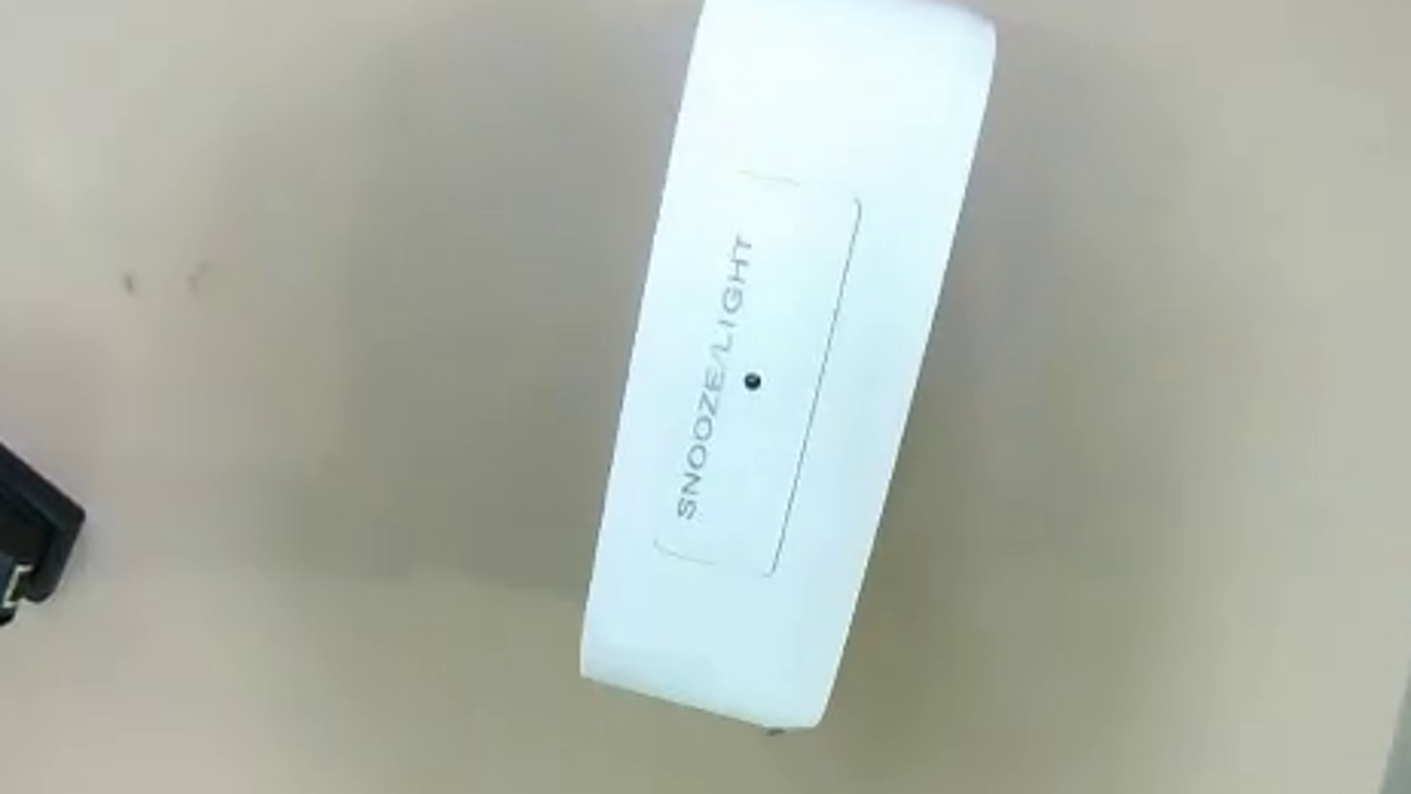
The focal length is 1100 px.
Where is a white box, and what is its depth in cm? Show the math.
Pixel: (786, 346)
Opposite edges: (638, 317), (918, 379)
Apparent size = √((918 − 638)² + (379 − 317)²) = 287 px
Actual size ≈ 4.7 cm
Depth = focal length × actual size / apparent size = 1100 × 4.7 / 287 = 18.0 cm
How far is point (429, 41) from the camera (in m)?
0.223
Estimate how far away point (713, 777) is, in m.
0.285
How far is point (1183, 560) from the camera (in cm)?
25.7
